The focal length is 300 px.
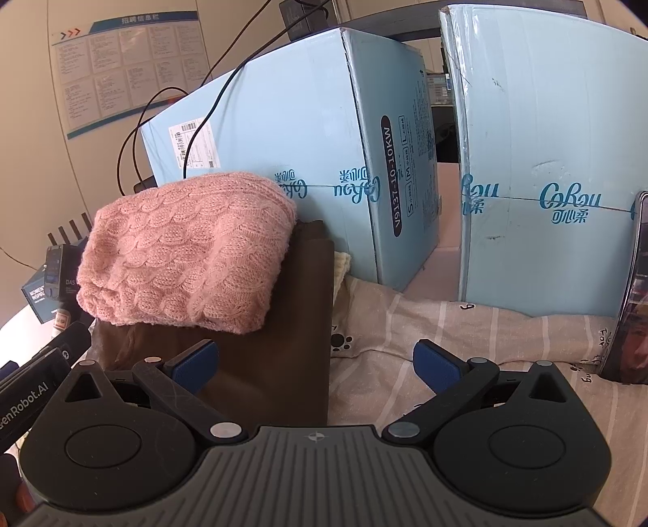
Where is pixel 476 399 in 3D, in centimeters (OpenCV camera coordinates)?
(4.2, 3.3, 6.4)

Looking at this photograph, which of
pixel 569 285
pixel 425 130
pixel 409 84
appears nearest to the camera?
pixel 569 285

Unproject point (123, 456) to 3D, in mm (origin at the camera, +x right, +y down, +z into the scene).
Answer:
(-35, 34, 39)

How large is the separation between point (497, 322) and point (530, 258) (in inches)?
2.32

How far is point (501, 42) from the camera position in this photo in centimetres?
12.1

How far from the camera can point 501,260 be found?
0.657ft

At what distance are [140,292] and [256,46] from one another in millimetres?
2690

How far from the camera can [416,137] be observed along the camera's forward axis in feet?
0.960

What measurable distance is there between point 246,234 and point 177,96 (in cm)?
204.6

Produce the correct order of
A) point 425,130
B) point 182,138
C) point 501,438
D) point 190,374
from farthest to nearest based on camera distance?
point 182,138 → point 425,130 → point 190,374 → point 501,438

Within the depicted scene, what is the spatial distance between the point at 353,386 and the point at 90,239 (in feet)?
0.900

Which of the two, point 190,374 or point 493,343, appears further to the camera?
point 493,343

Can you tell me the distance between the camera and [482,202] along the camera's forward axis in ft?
0.614

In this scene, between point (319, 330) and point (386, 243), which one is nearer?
point (319, 330)

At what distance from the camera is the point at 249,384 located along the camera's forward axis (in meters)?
0.186

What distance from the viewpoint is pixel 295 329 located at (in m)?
0.208

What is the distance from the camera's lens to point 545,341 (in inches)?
7.14

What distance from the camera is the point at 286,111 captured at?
9.85 inches

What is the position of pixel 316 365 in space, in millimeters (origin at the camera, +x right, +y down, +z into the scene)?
(2, 65, 200)

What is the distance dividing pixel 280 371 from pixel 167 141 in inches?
15.71

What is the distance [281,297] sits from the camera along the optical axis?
0.741ft

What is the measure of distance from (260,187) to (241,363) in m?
0.131
